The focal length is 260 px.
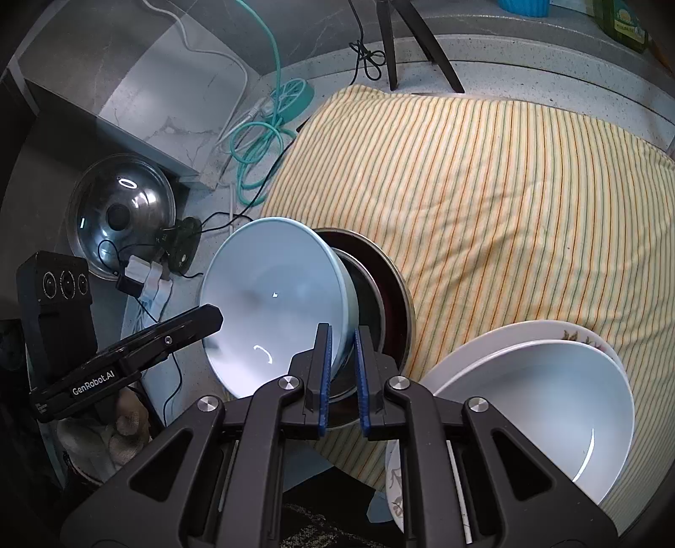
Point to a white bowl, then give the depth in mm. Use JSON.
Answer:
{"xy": [536, 404], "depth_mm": 132}

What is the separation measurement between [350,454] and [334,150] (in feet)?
1.11

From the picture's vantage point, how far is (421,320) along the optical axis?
0.661 ft

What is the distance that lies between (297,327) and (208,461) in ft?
0.38

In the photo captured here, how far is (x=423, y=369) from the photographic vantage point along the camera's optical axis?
0.626 ft

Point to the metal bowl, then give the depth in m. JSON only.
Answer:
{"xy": [379, 287], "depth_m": 0.156}

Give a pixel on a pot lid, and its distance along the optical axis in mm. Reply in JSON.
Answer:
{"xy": [122, 211], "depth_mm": 421}

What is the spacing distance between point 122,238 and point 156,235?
0.09 metres

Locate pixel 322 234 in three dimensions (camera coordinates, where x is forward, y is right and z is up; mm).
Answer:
(188, -11, 23)

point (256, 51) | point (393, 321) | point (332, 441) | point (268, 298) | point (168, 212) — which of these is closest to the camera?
point (393, 321)

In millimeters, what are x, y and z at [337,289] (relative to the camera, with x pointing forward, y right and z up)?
(141, -1, -12)

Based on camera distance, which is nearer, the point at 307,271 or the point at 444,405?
the point at 444,405

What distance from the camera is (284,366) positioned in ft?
0.52

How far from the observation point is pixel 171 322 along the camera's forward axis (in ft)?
0.44

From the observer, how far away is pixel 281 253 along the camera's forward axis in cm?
15.4

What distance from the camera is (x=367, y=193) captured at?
0.26 m

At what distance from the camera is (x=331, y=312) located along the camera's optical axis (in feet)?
0.47

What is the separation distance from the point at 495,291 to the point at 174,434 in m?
0.21

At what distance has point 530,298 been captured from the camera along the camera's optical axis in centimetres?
16.1

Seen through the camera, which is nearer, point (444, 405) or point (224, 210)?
point (444, 405)

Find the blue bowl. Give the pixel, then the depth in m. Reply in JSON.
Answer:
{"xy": [269, 296], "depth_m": 0.168}
